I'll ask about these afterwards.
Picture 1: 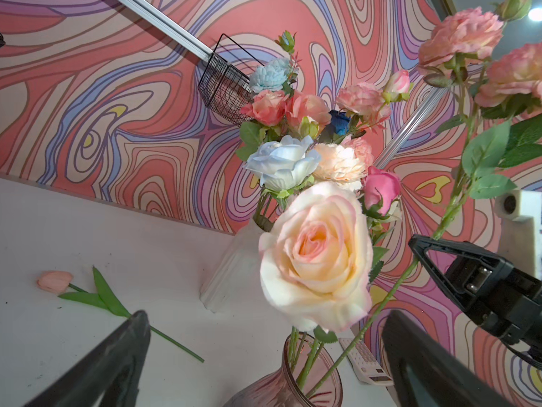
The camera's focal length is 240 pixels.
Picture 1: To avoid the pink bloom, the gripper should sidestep left.
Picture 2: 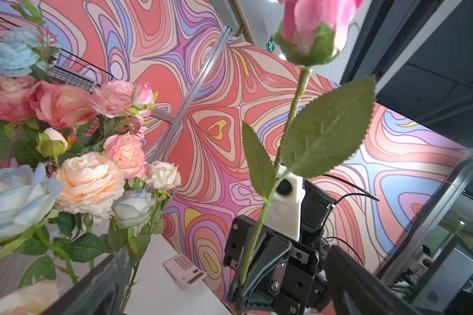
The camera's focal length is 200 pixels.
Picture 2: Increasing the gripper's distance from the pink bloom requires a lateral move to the right.
